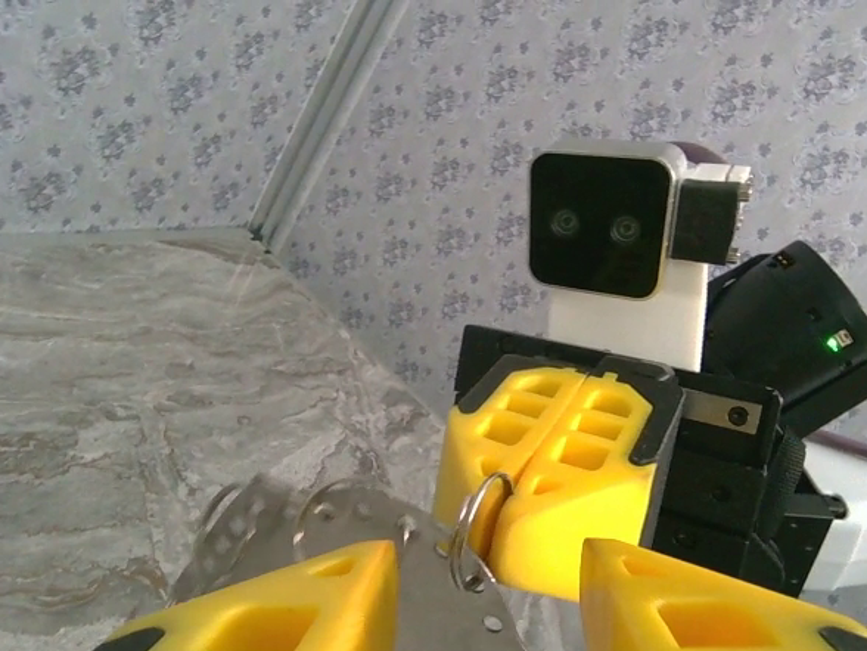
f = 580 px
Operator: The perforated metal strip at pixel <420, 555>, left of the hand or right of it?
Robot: From what I can see, left.
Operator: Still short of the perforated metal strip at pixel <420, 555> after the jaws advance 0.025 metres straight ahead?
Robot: No.
